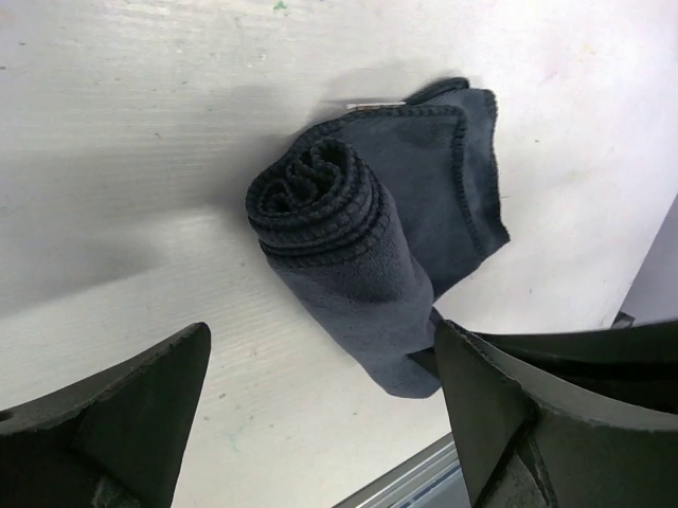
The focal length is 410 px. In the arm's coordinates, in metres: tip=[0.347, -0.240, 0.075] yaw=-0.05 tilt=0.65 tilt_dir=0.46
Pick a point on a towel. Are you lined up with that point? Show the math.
Towel: at (375, 214)
Spot straight below the gripper: (280, 280)
Gap right in the picture: about 0.032 m
Gap up in the picture: about 0.031 m
Picture right, in the arm's axes = (cos(yaw), sin(yaw)) = (cos(-0.05), sin(-0.05)) = (0.999, -0.050)
Picture up, in the arm's axes = (-sin(yaw), cos(yaw)) = (0.050, 0.999)
Move = gap right * picture right + gap up * picture up = 0.032 * (0.999, -0.050) + 0.031 * (0.050, 0.999) = (0.034, 0.029) m
New position = tip + move = (0.347, -0.240) + (0.034, 0.029) = (0.381, -0.211) m
Length of the move = sqrt(0.034^2 + 0.029^2) = 0.045 m
Lined up (within 0.02 m)? 0.045 >= 0.02, so no
